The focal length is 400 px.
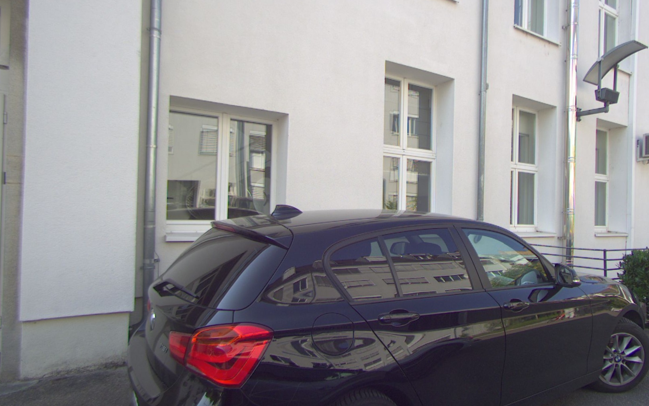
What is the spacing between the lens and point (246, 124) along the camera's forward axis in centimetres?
639

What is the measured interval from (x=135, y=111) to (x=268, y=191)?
1.77m

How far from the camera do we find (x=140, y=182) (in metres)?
4.03

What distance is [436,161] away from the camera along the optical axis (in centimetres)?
641

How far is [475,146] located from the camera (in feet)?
21.0

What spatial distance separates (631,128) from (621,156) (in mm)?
844

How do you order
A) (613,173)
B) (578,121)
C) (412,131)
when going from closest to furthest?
(412,131) → (578,121) → (613,173)

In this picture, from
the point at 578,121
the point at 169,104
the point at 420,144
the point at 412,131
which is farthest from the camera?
the point at 578,121

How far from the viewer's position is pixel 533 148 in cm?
781

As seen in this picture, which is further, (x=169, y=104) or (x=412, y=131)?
(x=412, y=131)

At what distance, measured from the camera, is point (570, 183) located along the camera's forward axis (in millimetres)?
7804

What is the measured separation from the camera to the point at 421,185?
7378 mm

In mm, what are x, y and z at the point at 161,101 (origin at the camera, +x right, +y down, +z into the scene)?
(-1826, -1093, 4602)

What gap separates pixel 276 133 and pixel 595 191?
839 cm

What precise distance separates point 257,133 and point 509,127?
4809 mm

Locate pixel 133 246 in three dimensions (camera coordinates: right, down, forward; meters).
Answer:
(-1.92, 0.42, 4.15)

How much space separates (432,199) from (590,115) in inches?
179

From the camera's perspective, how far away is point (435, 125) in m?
6.48

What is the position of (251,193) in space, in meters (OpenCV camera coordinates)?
(-1.02, -0.13, 5.61)

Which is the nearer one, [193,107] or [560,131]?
[193,107]

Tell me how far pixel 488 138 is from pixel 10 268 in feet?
21.1

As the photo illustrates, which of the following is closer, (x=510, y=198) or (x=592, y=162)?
(x=510, y=198)

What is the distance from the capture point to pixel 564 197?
7216 millimetres
